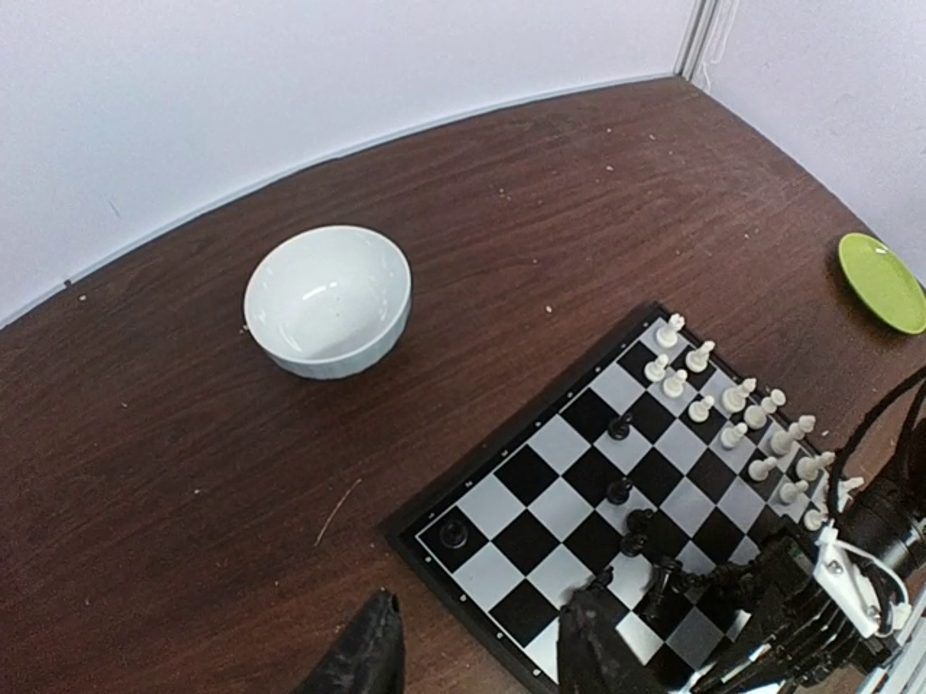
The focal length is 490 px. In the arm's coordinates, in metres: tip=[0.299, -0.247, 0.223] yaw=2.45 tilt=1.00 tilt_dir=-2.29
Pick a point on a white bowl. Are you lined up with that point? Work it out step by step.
White bowl: at (329, 295)
Going straight down, the gripper lands at: (461, 633)
Error right in the picture ≈ -0.111 m
Error up in the picture ≈ 0.236 m
Picture right, in the arm's axes = (cos(yaw), sin(yaw)) = (cos(2.45), sin(2.45)) = (-0.770, 0.638)
Picture up, in the arm's axes = (-sin(yaw), cos(yaw)) = (-0.638, -0.770)
Move = error right × picture right + error up × picture up = -0.111 × (-0.770, 0.638) + 0.236 × (-0.638, -0.770) = (-0.065, -0.253) m
Target = tip + move = (0.299, -0.247) + (-0.065, -0.253) = (0.234, -0.500) m
Length of the move = √((-0.065)² + (-0.253)²) = 0.261 m
Lined up (within 0.02 m)? 0.261 ≥ 0.02, so no
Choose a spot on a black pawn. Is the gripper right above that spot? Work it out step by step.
Black pawn: at (618, 490)
Going straight down, the gripper lands at: (461, 633)
Error right in the picture ≈ 0.098 m
Error up in the picture ≈ 0.087 m
Picture right, in the arm's axes = (cos(yaw), sin(yaw)) = (cos(2.45), sin(2.45)) = (-0.770, 0.638)
Picture up, in the arm's axes = (-sin(yaw), cos(yaw)) = (-0.638, -0.770)
Move = error right × picture right + error up × picture up = 0.098 × (-0.770, 0.638) + 0.087 × (-0.638, -0.770) = (-0.131, -0.004) m
Target = tip + move = (0.299, -0.247) + (-0.131, -0.004) = (0.168, -0.251) m
Length of the move = √((-0.131)² + (-0.004)²) = 0.131 m
Lined up (within 0.02 m)? 0.131 ≥ 0.02, so no
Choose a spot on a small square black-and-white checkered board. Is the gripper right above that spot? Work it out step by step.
Small square black-and-white checkered board: at (541, 524)
Going straight down, the gripper lands at: (461, 633)
Error right in the picture ≈ 0.048 m
Error up in the picture ≈ 0.069 m
Picture right, in the arm's axes = (cos(yaw), sin(yaw)) = (cos(2.45), sin(2.45)) = (-0.770, 0.638)
Picture up, in the arm's axes = (-sin(yaw), cos(yaw)) = (-0.638, -0.770)
Move = error right × picture right + error up × picture up = 0.048 × (-0.770, 0.638) + 0.069 × (-0.638, -0.770) = (-0.081, -0.023) m
Target = tip + move = (0.299, -0.247) + (-0.081, -0.023) = (0.218, -0.270) m
Length of the move = √((-0.081)² + (-0.023)²) = 0.084 m
Lined up (within 0.02 m)? 0.084 ≥ 0.02, so no
